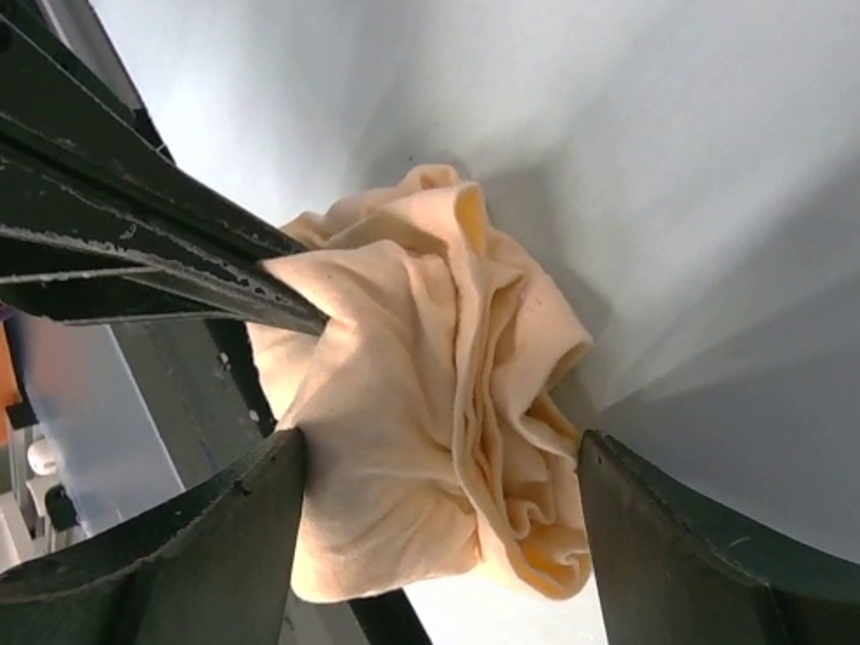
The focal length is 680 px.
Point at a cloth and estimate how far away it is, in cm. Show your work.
Location: (437, 436)
Edge pixels: (417, 169), (420, 579)
Size in pixels = sqrt((420 - 417)**2 + (579 - 169)**2) = 410 px
Actual size ~ 9.4 cm
Distance = focal length * actual size / size in pixels = 680 * 9.4 / 410 = 15.6 cm
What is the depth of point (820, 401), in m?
0.113
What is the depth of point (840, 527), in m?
0.116
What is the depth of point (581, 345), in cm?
14.2
